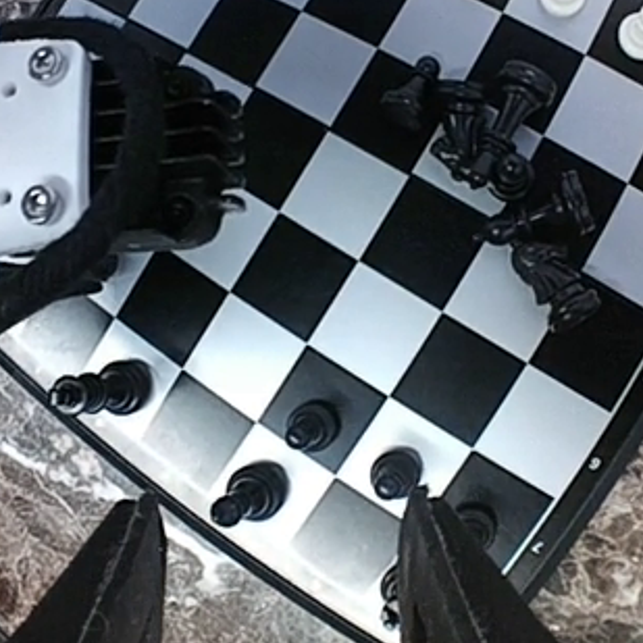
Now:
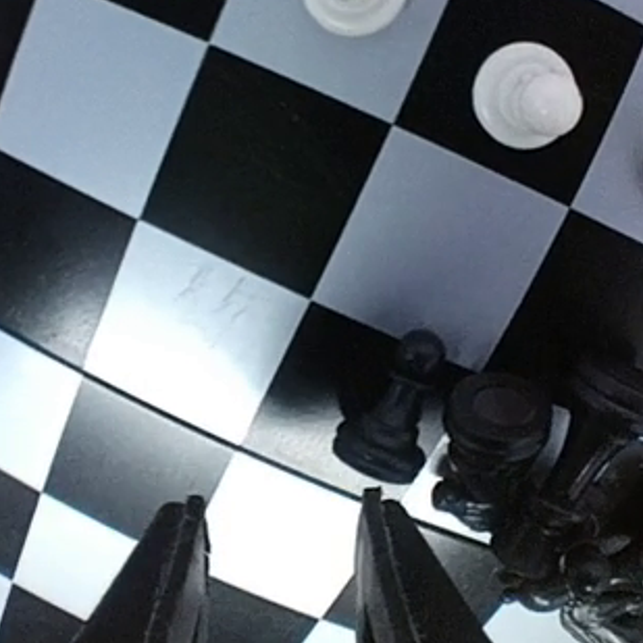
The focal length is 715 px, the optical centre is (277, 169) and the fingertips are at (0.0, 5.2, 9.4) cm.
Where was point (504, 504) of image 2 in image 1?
[471, 140]
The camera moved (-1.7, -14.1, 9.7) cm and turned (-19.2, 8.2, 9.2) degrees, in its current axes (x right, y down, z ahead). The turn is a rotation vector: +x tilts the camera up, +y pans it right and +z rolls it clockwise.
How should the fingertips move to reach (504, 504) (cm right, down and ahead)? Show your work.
In image 1: (471, 140)
Lens distortion: large, but it mostly cancels out here
Without the rotation = (471, 140) rotated by (19.2, -8.2, -9.2) degrees = (348, -133)
Parallax in y = -133 - 504 = -637 px
Pixels from centre = -133 - 169 = -302 px
Depth = (focal length * move down - pixels from centre * move ahead) / parallax = (715 * (-14.1) - (-302) * 9.7) / (-637) = (-10081.5 - (-2929.4)) / (-637) = -7152.1 / (-637) = 11.2 cm
Right of the camera ≈ 4.0 cm
Down from the camera ≈ 5.8 cm
Offset = (right, down, depth) - fingertips = (4.0, 5.8, 11.2) - (0.0, 5.2, 9.4) = (4.0, 0.6, 1.8) cm
Between the fingers? maybe
